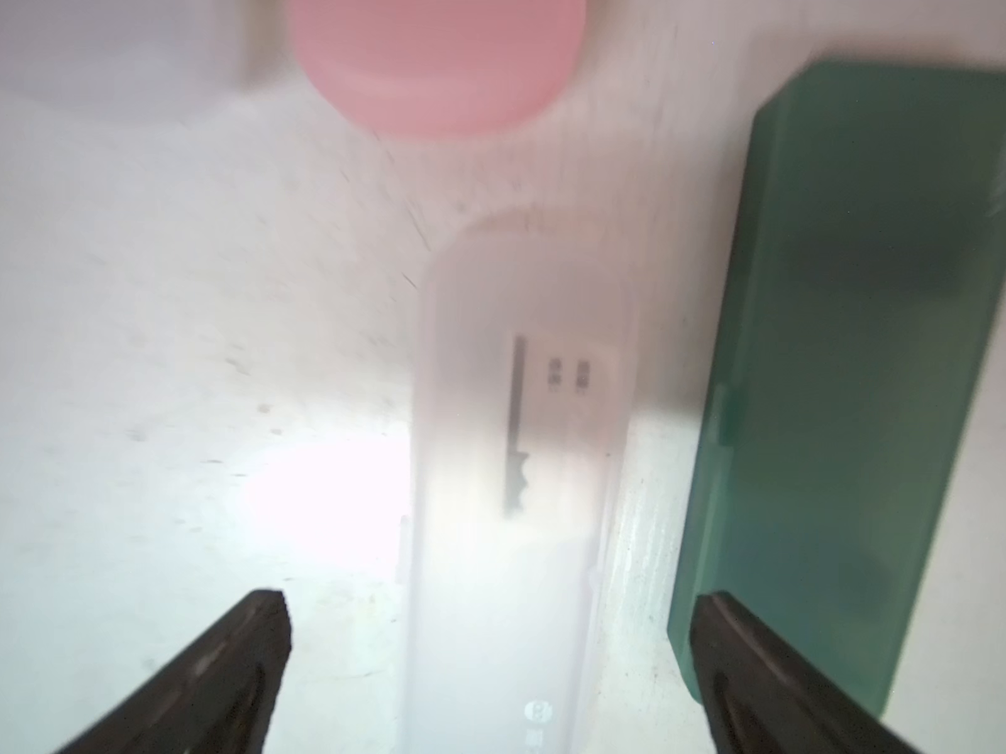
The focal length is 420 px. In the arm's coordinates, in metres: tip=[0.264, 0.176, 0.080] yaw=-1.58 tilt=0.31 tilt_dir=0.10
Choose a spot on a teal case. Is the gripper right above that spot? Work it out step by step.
Teal case: pixel (891, 155)
Where the gripper would land: (505, 497)
Gap right in the picture ≈ 0.105 m
Gap up in the picture ≈ 0.104 m
Picture right, in the arm's axes = (cos(yaw), sin(yaw)) = (cos(-1.58), sin(-1.58)) = (-0.009, -1.000)
Picture up, in the arm's axes = (-sin(yaw), cos(yaw)) = (1.000, -0.009)
Move = gap right × picture right + gap up × picture up = 0.105 × (-0.009, -1.000) + 0.104 × (1.000, -0.009) = (0.103, -0.106) m
Goal = tip + move = (0.264, 0.176) + (0.103, -0.106) = (0.367, 0.070) m
Distance to move = √(0.103² + (-0.106)²) = 0.148 m
Lined up (within 0.02 m)? 0.148 ≥ 0.02, so no
